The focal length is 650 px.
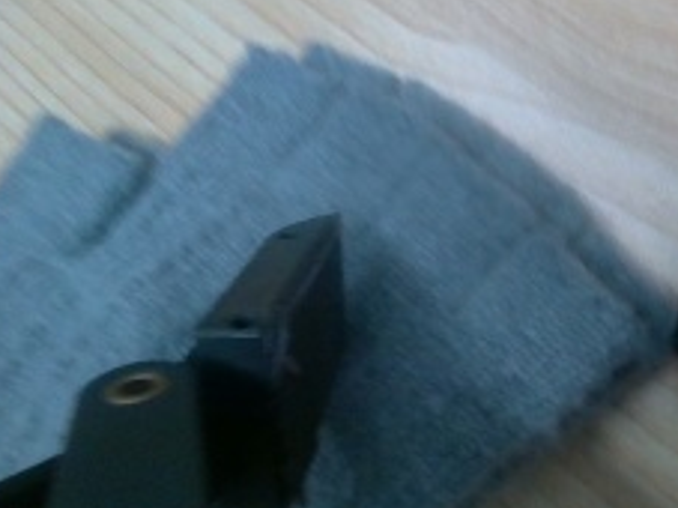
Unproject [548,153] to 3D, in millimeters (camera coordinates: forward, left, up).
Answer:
(122, -41, 20)

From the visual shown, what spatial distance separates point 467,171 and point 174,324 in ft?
0.162

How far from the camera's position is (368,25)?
149 mm

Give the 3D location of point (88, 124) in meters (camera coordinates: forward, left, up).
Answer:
(0.165, 0.058, 0.031)

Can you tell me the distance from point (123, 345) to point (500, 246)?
0.059 m

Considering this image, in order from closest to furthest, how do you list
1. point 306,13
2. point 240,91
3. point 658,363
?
1. point 658,363
2. point 240,91
3. point 306,13

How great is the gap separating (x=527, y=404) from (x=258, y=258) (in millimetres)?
39

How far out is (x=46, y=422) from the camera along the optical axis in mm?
108

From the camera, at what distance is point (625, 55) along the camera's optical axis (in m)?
0.124

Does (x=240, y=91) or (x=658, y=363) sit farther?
(x=240, y=91)

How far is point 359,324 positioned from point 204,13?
4.22 inches

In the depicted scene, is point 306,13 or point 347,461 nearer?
point 347,461

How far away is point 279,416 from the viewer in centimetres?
7.0

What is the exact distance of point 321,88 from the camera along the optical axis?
4.50 inches

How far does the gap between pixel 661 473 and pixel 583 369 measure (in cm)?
2.6

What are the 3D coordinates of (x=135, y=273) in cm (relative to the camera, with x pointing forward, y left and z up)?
(10.9, 3.1, -0.3)

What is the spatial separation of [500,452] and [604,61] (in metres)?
0.085

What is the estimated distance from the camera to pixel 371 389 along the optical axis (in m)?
0.090

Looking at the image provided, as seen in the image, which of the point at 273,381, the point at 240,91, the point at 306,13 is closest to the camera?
the point at 273,381

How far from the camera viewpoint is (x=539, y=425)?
0.081 m

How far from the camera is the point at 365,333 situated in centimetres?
9.3

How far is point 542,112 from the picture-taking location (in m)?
0.126
